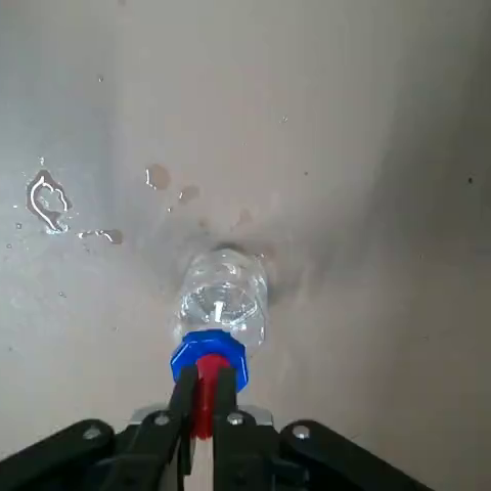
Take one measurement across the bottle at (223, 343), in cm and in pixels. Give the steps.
Actual size: about 4.5 cm
Endpoints: (176, 338), (257, 348)
Size in the image = sqrt((257 - 176)^2 + (348 - 338)^2) = 82 px
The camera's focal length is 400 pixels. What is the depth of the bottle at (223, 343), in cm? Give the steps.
Distance from the camera = focal length * actual size / size in the image = 400 * 4.5 / 82 = 22.0 cm
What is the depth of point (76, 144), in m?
0.259
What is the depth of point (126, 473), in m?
0.080
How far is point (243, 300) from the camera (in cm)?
21.6
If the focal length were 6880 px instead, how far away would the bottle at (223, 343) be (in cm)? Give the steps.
Distance from the camera = focal length * actual size / size in the image = 6880 * 4.5 / 82 = 377.6 cm
